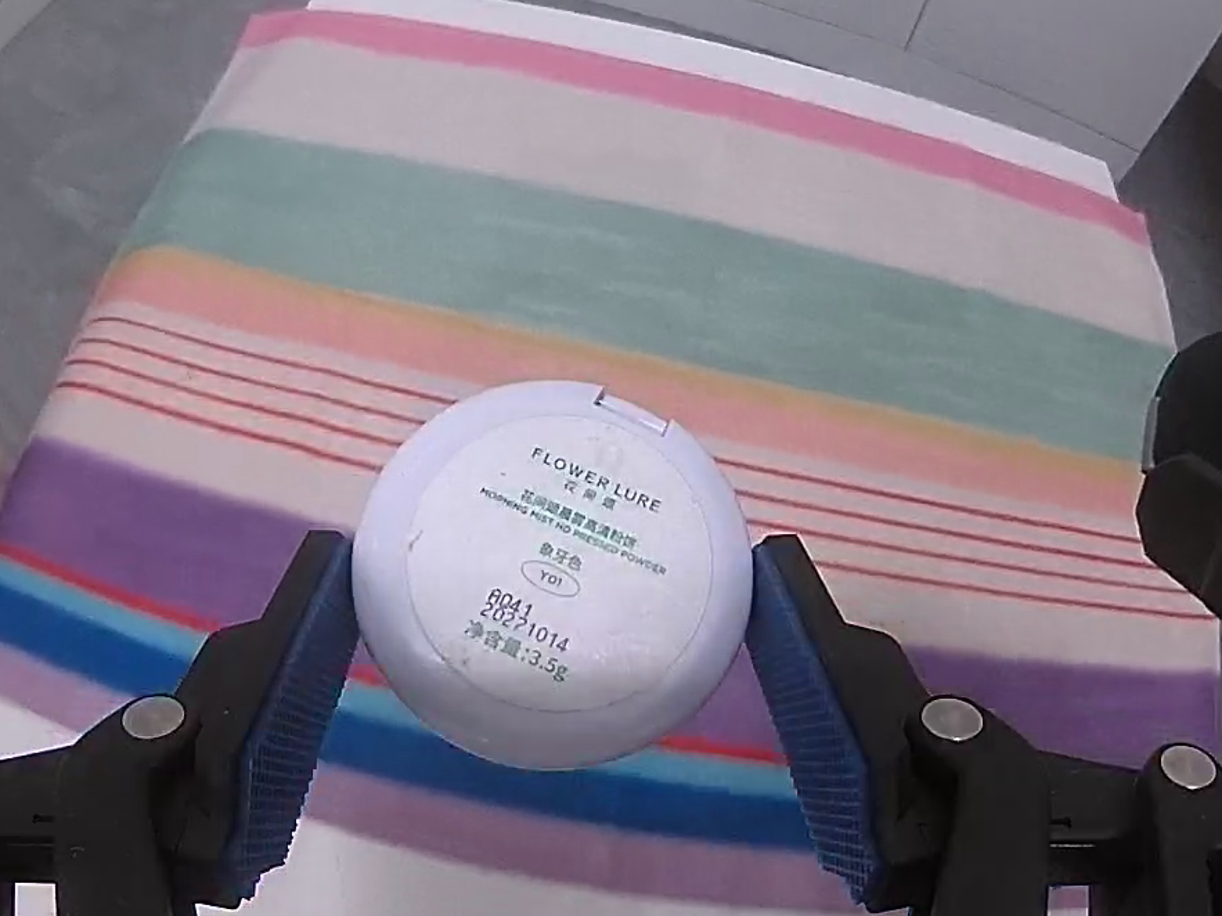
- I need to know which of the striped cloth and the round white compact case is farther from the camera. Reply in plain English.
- The striped cloth is further away.
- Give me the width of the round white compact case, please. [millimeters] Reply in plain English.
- Around 55 mm, I'd say.
